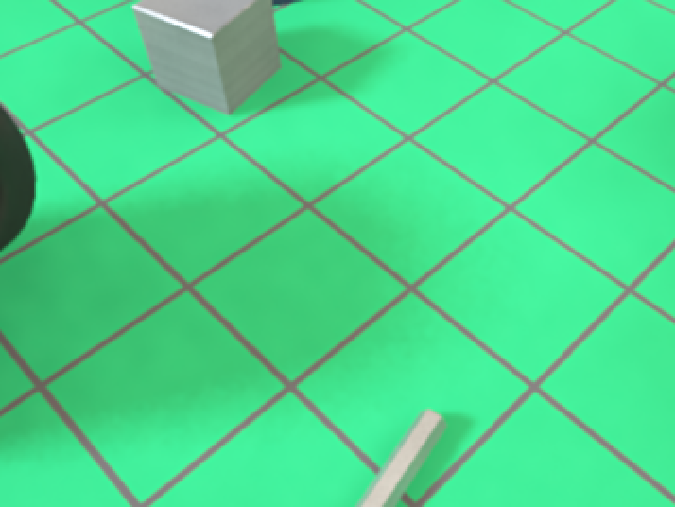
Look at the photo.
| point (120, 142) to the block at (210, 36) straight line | 4.6 cm. |
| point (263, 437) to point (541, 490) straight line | 6.6 cm. |
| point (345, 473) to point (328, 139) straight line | 11.4 cm. |
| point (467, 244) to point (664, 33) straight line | 13.6 cm. |
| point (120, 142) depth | 23.0 cm. |
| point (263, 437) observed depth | 16.2 cm. |
